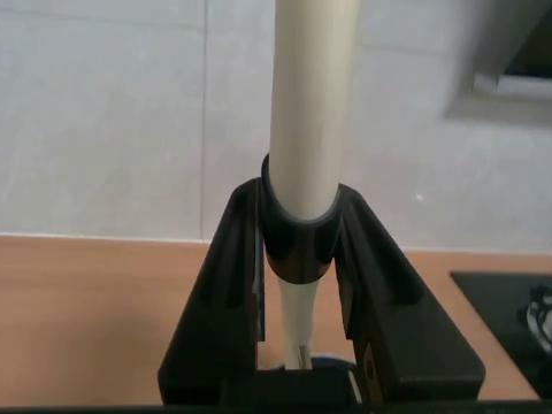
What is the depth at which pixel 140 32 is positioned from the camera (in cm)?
59.0

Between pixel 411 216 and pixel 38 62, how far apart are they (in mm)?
781

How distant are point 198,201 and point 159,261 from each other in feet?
0.482

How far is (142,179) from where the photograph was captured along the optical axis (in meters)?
0.727

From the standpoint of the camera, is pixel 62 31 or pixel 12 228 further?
pixel 12 228

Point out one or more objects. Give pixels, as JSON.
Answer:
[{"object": "cream knife", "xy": [311, 105]}]

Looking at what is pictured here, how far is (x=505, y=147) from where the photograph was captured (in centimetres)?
78.1

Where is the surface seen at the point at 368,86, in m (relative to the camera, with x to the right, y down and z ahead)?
(0.167, -0.216, 0.677)

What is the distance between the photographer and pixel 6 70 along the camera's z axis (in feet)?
1.950

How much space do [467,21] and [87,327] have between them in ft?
2.580

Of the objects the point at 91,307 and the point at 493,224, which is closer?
the point at 91,307

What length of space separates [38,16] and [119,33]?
0.388 feet

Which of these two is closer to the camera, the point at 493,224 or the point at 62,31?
the point at 62,31

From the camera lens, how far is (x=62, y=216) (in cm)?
74.7

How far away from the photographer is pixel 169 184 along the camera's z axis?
740 mm

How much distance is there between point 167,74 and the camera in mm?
628

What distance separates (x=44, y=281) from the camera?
0.602 metres

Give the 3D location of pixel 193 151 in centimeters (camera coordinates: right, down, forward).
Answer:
(-15.6, -10.6, 70.8)
